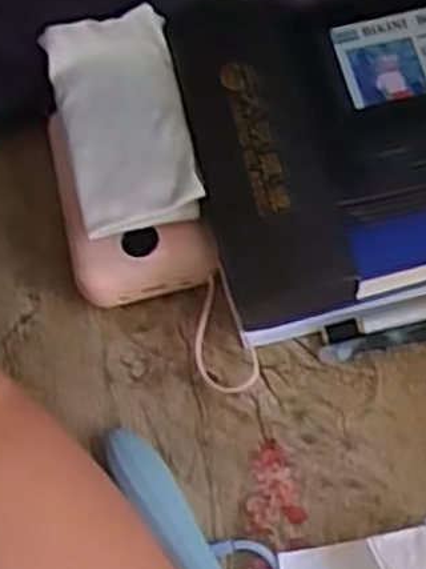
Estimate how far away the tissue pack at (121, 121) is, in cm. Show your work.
Edges: (99, 20), (149, 228)
Physical size: about 10.0 cm
Size in the image = sqrt((149 - 99)^2 + (228 - 20)^2) = 214 px
Focal length: about 930 px
Distance = focal length * physical size / size in the image = 930 * 10.0 / 214 = 43.5 cm
